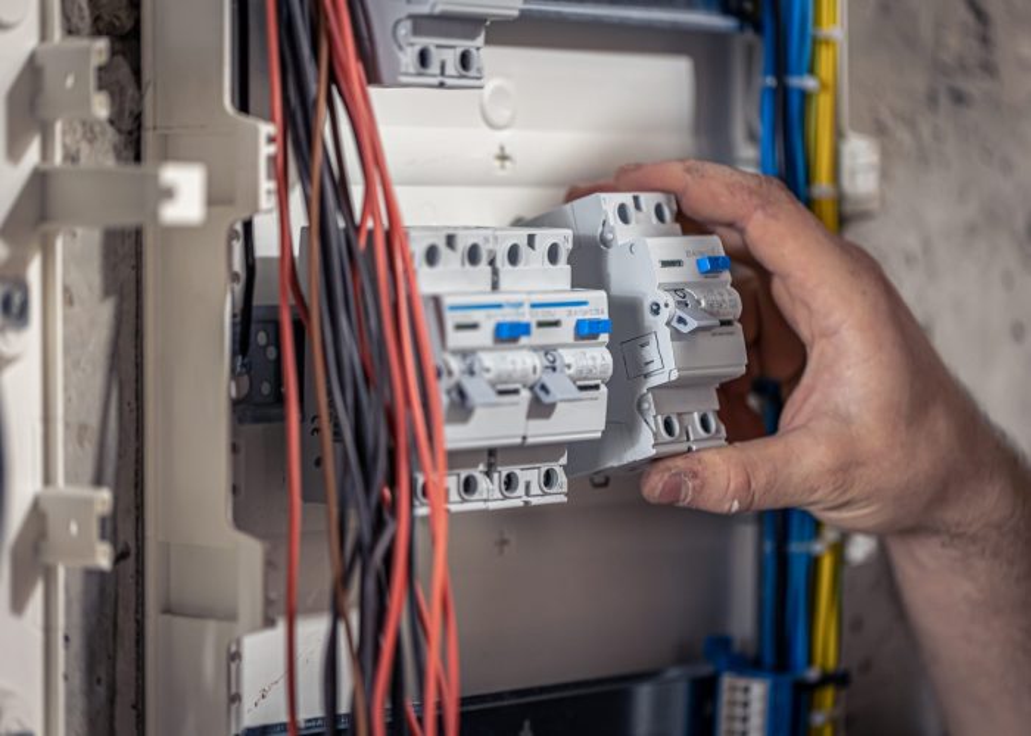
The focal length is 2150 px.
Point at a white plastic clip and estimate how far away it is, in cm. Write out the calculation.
Position in the image: (71, 80)
Endpoints: (65, 118), (77, 39)
Size in pixels = sqrt((77 - 65)^2 + (118 - 39)^2) = 80 px
Real size: about 2.5 cm
Distance = focal length * real size / size in pixels = 2150 * 2.5 / 80 = 67.2 cm
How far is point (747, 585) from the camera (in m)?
0.917
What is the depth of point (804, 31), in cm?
88.0
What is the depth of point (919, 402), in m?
0.830
